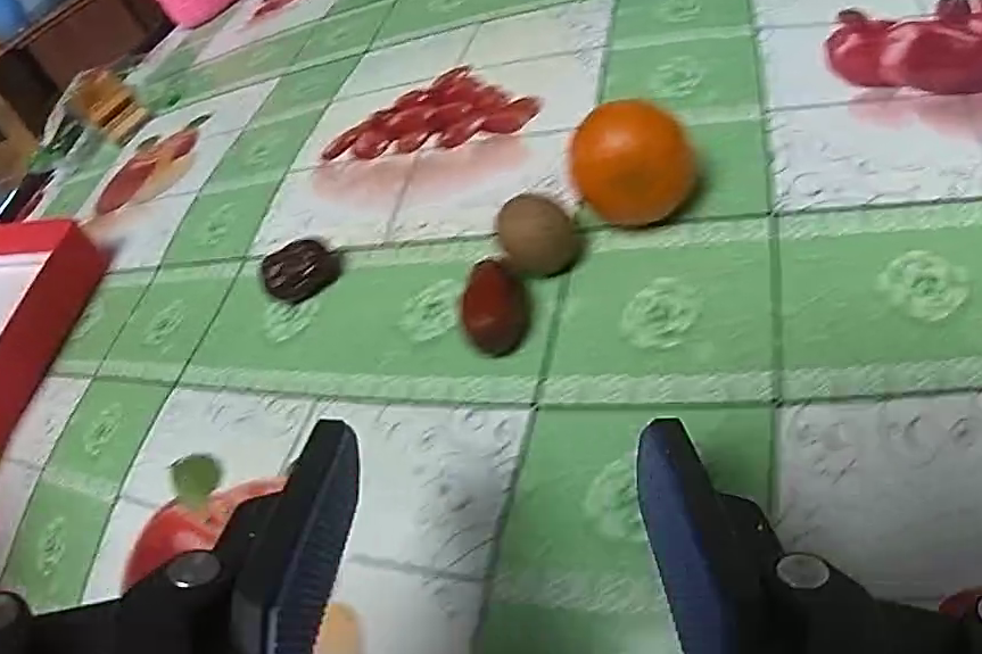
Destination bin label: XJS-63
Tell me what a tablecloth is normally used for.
Covering and protecting a table
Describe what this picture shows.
A black two-fingered gripper reaches over a green and white fruit-patterned tablecloth holding an orange, a round brown item, a reddish oval item and a dark wrinkled one, with part of a red box at the left.
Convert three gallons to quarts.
12 quarts
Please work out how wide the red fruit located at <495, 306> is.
About 2.0 cm, judging by the image.
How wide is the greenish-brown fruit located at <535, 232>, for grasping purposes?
Probably around 2.5 cm.
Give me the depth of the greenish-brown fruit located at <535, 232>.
Close to 18.7 cm.
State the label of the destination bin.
The destination bin is labelled XJS-63.
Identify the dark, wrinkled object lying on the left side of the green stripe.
It looks like a dried fruit, possibly a dried date or jujube.
